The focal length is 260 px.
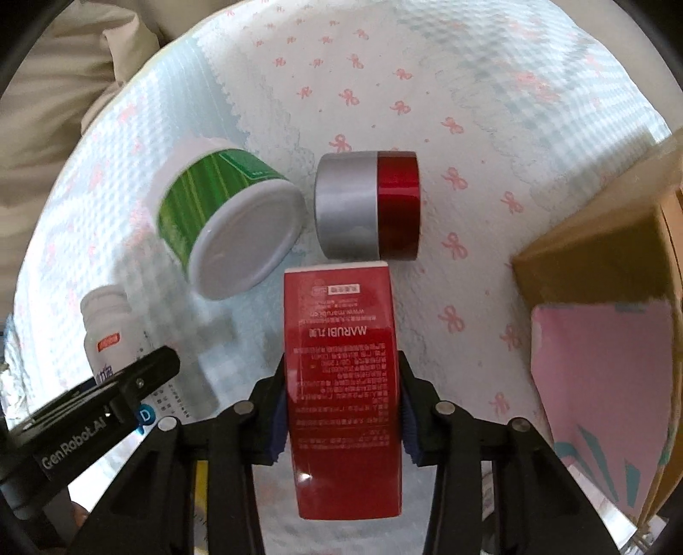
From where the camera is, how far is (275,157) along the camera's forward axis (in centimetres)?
16.1

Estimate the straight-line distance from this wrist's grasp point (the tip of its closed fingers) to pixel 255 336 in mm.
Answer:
62

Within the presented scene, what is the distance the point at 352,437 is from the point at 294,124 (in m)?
0.194

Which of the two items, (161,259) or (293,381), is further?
(161,259)

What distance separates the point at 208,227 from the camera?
9.0cm

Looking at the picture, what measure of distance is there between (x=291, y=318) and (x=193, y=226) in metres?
0.054

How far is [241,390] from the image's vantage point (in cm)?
15.6

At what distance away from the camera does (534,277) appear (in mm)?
115

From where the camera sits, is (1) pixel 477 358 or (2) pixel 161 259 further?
(2) pixel 161 259

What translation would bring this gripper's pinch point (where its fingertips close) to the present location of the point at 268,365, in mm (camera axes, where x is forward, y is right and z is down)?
(25, -46, 9)

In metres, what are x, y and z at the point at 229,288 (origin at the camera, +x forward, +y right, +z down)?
(0.125, -0.057, -0.002)

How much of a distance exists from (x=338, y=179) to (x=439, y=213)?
7.3cm

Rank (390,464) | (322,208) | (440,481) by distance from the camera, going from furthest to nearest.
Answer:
(322,208), (390,464), (440,481)

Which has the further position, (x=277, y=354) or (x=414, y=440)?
(x=277, y=354)

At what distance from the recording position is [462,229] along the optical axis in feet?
0.463

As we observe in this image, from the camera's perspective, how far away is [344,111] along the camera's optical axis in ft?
0.509

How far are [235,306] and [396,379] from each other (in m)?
0.115

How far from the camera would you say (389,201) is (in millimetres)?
98

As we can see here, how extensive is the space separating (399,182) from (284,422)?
10.1cm

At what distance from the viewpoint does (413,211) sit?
3.86 inches

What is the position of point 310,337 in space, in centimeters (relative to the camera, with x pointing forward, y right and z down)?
(9.6, -1.1, 1.7)

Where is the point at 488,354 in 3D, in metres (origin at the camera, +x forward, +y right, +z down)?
(0.136, 0.088, 0.037)

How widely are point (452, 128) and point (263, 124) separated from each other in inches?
5.46

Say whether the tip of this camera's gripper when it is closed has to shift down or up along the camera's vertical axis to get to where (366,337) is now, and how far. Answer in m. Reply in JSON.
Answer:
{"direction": "up", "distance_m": 0.020}

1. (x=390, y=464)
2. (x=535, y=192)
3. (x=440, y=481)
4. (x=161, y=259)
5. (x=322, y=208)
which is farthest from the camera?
(x=161, y=259)

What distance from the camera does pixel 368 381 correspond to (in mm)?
90

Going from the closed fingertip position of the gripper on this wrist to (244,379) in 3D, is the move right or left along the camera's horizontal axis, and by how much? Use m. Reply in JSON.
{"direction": "left", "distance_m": 0.064}
